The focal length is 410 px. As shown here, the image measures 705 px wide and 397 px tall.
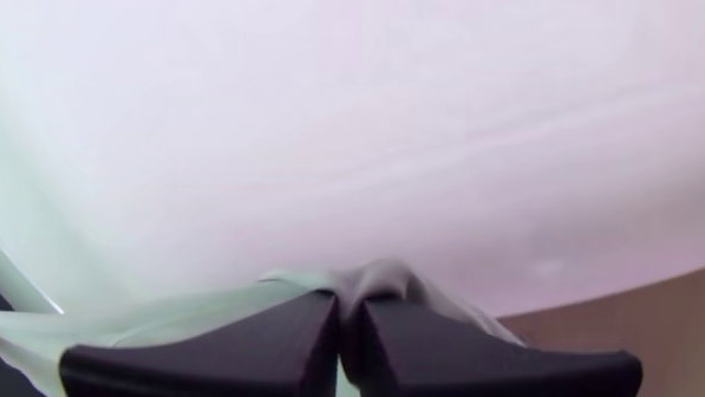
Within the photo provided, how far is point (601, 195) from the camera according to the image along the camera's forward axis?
41.8 centimetres

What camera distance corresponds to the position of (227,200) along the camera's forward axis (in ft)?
1.749

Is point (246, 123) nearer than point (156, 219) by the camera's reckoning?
Yes

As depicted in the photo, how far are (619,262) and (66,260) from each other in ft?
3.460

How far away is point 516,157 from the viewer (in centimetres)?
41.6

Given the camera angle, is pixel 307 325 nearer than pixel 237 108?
Yes

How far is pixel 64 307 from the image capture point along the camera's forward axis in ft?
3.035

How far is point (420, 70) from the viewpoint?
38.2cm

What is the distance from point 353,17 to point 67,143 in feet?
1.626

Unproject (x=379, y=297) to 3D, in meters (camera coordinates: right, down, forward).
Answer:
(0.006, 0.023, 0.094)

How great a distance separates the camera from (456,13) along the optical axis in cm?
34.0

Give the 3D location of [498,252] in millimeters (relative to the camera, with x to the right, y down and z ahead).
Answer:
(188, 70, 495)

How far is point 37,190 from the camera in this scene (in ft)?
2.051

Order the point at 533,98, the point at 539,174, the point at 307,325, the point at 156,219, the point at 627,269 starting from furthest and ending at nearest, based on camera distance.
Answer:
the point at 156,219 > the point at 627,269 > the point at 539,174 > the point at 533,98 > the point at 307,325

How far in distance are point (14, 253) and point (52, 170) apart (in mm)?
518

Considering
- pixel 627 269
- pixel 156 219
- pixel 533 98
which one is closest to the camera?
pixel 533 98

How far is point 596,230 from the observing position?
44.6 centimetres

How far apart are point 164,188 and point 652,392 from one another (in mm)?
688

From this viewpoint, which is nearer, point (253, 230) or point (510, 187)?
point (510, 187)

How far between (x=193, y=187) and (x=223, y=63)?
0.639 ft

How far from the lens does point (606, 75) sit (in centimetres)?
33.9

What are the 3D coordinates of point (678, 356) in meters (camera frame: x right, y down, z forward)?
(0.382, 0.188, 0.334)

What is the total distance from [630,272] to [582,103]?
27.0 cm
